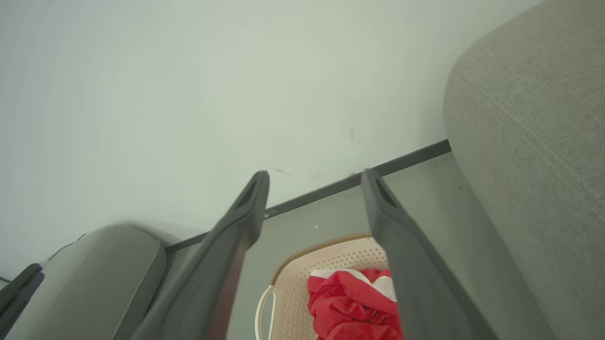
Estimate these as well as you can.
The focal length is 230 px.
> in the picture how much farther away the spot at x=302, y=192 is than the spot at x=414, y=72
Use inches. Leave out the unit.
11.8
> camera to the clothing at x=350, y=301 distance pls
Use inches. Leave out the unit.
17.0
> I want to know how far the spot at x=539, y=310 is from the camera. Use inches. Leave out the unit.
13.2
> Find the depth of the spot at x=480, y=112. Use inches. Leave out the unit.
10.7
